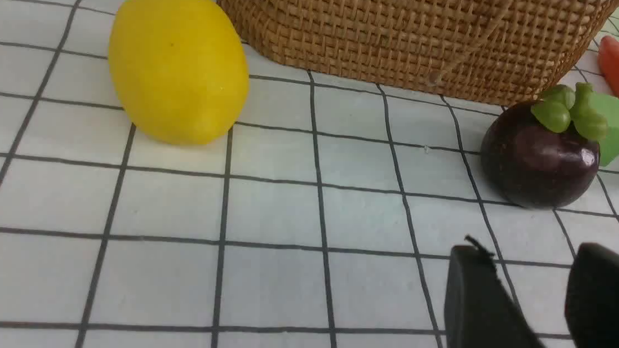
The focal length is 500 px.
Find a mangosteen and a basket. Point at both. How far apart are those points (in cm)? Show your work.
Mangosteen: at (538, 144), depth ≈ 26.6 cm
Basket: at (470, 24), depth ≈ 30.0 cm
Difference across the image ≈ 7.7 cm
Depth difference = 30.0 - 26.6 = 3.4 cm
Distance = √(difference across the image² + depth difference²) = √(7.7² + 3.4²) = 8.4 cm
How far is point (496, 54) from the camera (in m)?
0.319
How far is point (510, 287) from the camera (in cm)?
25.9
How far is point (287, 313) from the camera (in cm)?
21.6
